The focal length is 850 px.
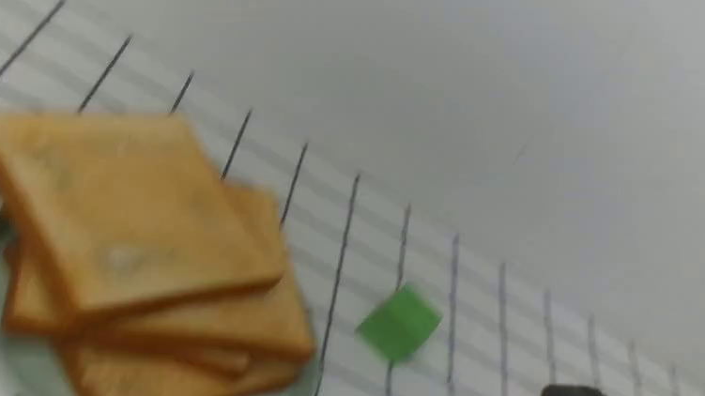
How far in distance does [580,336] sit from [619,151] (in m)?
0.156

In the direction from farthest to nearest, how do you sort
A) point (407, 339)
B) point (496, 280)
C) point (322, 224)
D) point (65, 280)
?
point (496, 280)
point (322, 224)
point (407, 339)
point (65, 280)

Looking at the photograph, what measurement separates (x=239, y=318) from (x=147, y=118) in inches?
4.52

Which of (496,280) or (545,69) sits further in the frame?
(496,280)

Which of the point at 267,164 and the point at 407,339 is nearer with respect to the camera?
the point at 407,339

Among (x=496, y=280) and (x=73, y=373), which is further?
(x=496, y=280)

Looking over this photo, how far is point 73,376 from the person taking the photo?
0.380 meters

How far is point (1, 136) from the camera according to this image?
0.374 metres

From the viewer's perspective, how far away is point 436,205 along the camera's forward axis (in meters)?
0.666

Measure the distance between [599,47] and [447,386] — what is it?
0.246 m

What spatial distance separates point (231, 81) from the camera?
61.2cm

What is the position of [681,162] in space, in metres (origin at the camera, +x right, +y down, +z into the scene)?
(0.238, -0.025, 0.621)

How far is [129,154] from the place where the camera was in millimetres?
413

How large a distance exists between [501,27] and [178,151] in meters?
0.248

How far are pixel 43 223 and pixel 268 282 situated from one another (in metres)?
0.112

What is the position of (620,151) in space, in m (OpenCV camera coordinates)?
(0.194, -0.033, 0.619)

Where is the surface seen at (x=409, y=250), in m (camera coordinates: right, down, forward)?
(0.042, 0.038, 0.614)

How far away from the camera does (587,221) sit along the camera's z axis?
0.664 m

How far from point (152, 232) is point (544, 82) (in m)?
0.317

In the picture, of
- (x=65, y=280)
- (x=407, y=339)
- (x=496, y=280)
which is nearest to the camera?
(x=65, y=280)

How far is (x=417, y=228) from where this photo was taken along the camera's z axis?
0.638 meters

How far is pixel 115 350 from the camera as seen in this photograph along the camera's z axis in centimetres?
38.8

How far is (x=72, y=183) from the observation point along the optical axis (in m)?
0.381
